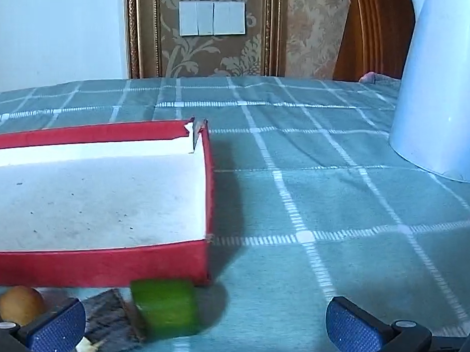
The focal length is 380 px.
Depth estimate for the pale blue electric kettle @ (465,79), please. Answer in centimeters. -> 30.6 centimeters
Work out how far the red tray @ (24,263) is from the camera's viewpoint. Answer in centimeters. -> 20.0 centimeters
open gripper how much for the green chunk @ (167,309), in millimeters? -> 29 millimeters
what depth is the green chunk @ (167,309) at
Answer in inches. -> 7.0 inches
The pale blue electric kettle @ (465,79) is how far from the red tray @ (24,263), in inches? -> 16.8 inches
